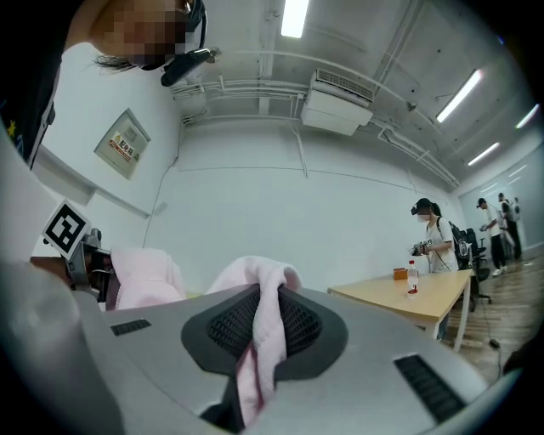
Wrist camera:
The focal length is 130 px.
Query: The point at (375, 258) or the point at (384, 194), farther from camera?
Result: Depth comparison of the point at (375, 258) and the point at (384, 194): the farther is the point at (384, 194).
Query: how far is it the point at (240, 216) to the point at (218, 167)
Result: The direct distance between the point at (240, 216) and the point at (218, 167) works out to 0.66 m.
Query: Estimate how far from the lens the point at (184, 170) is.
Result: Along the camera's viewing axis, the point at (184, 170) is 1.33 m out.
